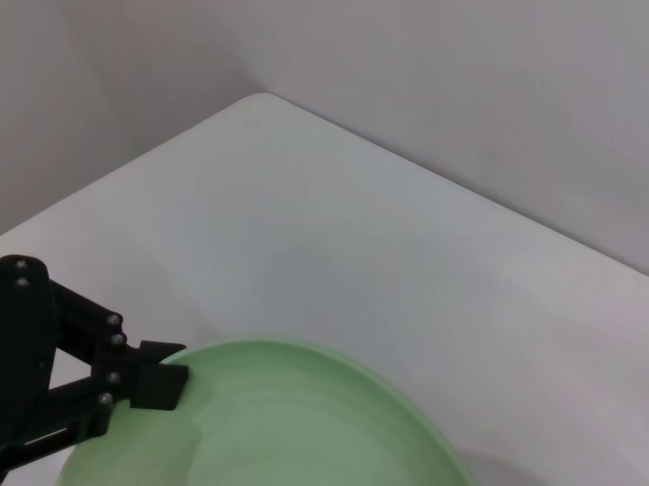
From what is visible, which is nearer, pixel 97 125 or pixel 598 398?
pixel 598 398

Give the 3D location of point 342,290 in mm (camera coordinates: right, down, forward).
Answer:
(9, 36, 484)

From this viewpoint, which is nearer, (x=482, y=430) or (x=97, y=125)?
(x=482, y=430)

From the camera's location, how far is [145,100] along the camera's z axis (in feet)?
3.48

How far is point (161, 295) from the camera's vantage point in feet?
1.69

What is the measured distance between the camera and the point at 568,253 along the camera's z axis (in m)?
0.47

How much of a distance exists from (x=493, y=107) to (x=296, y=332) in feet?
0.73

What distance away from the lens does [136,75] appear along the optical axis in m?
1.01

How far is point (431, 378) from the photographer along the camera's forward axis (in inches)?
16.35

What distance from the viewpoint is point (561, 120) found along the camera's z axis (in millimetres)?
422

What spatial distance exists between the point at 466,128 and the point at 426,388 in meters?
0.21

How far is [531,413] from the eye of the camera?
15.20 inches

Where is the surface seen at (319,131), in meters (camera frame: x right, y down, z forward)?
(-0.012, -0.121, 0.652)

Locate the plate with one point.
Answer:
(293,425)

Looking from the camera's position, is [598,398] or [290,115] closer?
[598,398]

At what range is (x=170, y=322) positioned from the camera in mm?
490

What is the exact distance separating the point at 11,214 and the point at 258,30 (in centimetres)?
75.0

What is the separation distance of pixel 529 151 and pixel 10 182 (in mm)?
987
